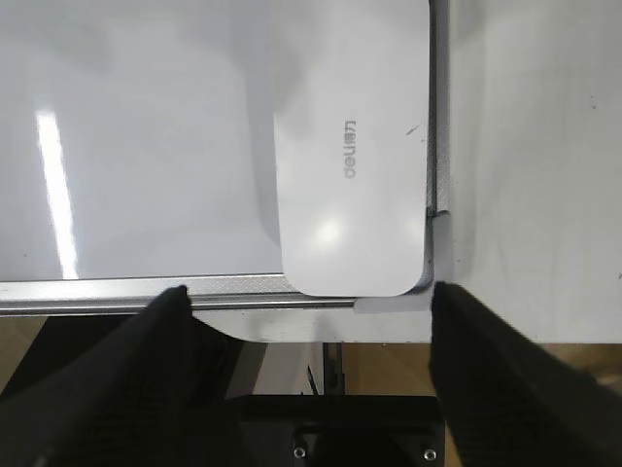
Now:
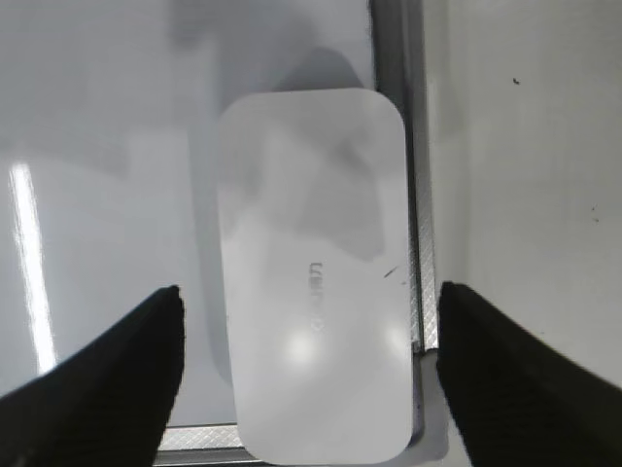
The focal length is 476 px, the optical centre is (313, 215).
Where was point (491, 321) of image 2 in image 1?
on the gripper
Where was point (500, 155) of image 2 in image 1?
[513, 45]
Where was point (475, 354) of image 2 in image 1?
on the gripper
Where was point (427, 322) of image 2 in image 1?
[439, 188]
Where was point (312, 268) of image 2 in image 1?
[347, 125]
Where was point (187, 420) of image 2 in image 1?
[237, 269]
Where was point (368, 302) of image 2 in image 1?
[392, 156]
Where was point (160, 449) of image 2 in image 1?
[215, 291]
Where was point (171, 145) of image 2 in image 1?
[229, 30]
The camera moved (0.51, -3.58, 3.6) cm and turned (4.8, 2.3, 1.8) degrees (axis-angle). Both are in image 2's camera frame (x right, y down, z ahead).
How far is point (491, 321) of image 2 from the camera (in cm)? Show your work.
In image 1: it moves with the camera, so can't triangulate
Depth ~ 9.6 cm
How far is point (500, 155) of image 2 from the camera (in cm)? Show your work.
In image 1: (513, 45)
Lens distortion: small
With the camera's turn undone = (513, 45) rotated by (-4.8, -2.3, -1.8) degrees = (481, 85)
Disparity in y = 85 - 155 = -70 px
Pixels from centre = 85 - 215 = -130 px
Depth = (focal length * move down - pixels from centre * move ahead) / disparity = (476 * (-3.58) - (-130) * 3.6) / (-70) = (-1704.08 - (-468)) / (-70) = -1236.08 / (-70) = 17.7 cm
